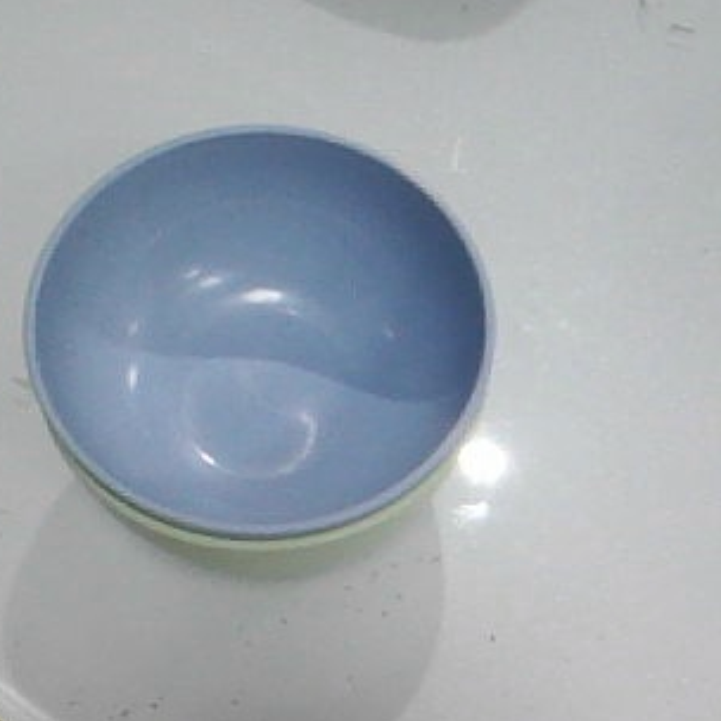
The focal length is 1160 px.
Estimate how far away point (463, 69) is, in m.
0.49
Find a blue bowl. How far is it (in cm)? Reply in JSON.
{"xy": [262, 309], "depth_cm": 39.7}
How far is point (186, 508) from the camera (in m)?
0.36
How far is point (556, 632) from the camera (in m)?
0.37
